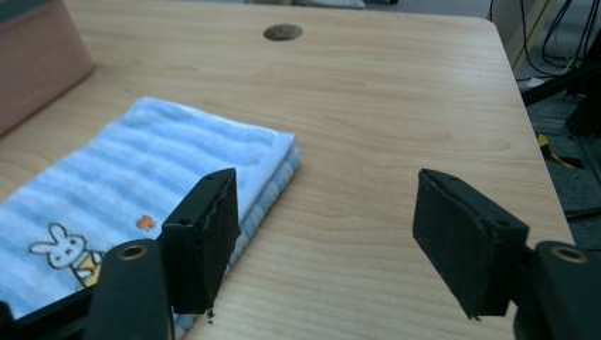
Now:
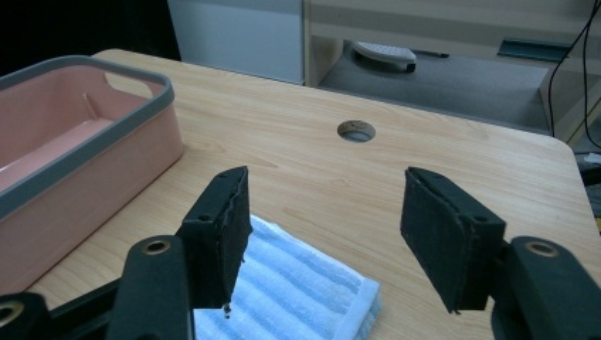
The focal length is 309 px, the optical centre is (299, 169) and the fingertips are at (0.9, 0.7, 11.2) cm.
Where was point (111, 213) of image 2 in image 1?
[7, 127]
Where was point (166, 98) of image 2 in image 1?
out of view
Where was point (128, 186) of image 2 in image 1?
[23, 96]
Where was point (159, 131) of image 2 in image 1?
[50, 32]
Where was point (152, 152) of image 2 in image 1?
[47, 58]
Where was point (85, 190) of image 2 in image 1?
out of view
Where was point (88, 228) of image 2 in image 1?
out of view
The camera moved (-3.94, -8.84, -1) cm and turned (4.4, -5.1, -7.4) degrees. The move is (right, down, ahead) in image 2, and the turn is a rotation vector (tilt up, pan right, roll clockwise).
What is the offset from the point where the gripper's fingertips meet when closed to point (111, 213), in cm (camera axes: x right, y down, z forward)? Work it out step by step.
Match in image 1: (7, 127)
Lens distortion: small
Without the rotation = (7, 127) rotated by (-4.4, 5.1, 7.4) degrees = (63, 121)
Shift in y = 121 - 213 = -92 px
Pixels from centre = 121 - 169 = -48 px
Depth = (focal length * move down - pixels from centre * move ahead) / shift = (309 * (-8.84) - (-48) * (-1)) / (-92) = (-2731.56 - 48) / (-92) = -2779.56 / (-92) = 30.2 cm
Right of the camera ≈ -18.6 cm
Down from the camera ≈ 4.3 cm
Offset = (right, down, depth) - fingertips = (-18.6, 4.3, 30.2) - (0.9, 0.7, 11.2) = (-19.5, 3.6, 19.0) cm
Between the fingers? no
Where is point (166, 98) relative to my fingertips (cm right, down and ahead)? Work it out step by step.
Match in image 1: out of view, so can't triangulate
Depth by eye ≈ 30.5 cm
Right of the camera = (x - centre x) * depth / focal length = (166 - 299) * 30.5 / 309 = -13.1 cm
Down from the camera = (y - centre y) * depth / focal length = (98 - 169) * 30.5 / 309 = -7.0 cm
Offset = (right, down, depth) - fingertips = (-13.1, -7.0, 30.5) - (0.9, 0.7, 11.2) = (-14.0, -7.7, 19.3) cm
Between the fingers? no
